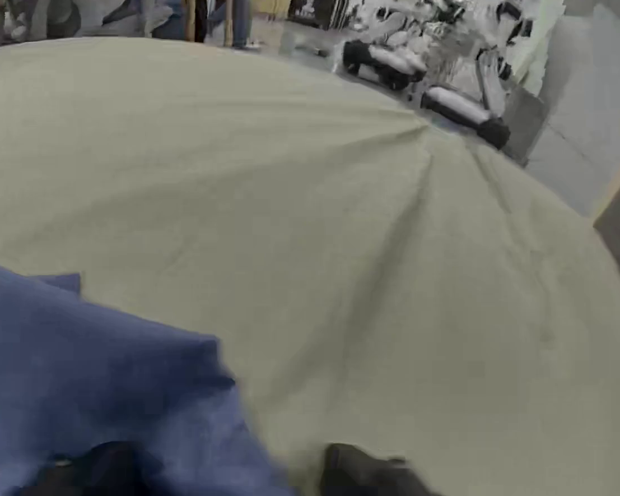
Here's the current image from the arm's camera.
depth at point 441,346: 15.7 centimetres
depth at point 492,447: 12.4 centimetres
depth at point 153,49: 44.3 centimetres
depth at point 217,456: 8.2 centimetres
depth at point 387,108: 46.3 centimetres
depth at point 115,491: 5.6 centimetres
